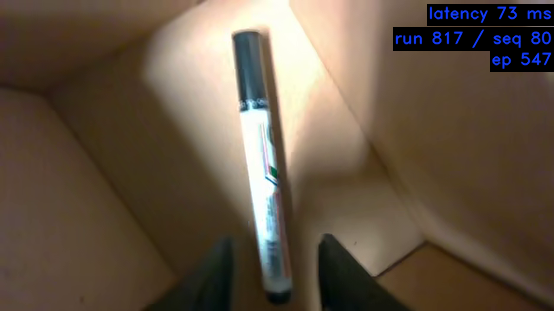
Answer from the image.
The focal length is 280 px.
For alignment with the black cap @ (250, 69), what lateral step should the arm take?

Left: 0.011 m

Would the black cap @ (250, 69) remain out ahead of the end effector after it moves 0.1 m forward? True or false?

False

